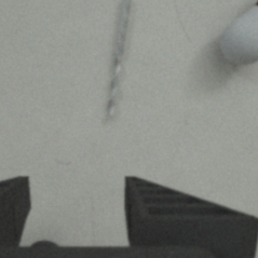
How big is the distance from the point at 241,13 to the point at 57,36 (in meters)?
0.09

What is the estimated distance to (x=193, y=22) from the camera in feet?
0.49

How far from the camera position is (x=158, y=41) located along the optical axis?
15.1 cm

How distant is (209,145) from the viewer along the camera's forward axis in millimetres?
167

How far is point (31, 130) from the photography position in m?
0.16

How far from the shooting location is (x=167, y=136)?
0.16 meters

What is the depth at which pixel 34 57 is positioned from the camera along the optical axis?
5.80 inches

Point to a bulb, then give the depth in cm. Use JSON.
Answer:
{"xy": [256, 26], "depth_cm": 13.4}

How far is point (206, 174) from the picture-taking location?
0.17 metres

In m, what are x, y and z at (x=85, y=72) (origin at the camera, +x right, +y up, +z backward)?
(-0.021, 0.027, -0.151)

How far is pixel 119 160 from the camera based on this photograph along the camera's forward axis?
0.17m

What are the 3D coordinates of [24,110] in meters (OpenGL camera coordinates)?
(-0.052, 0.009, -0.153)
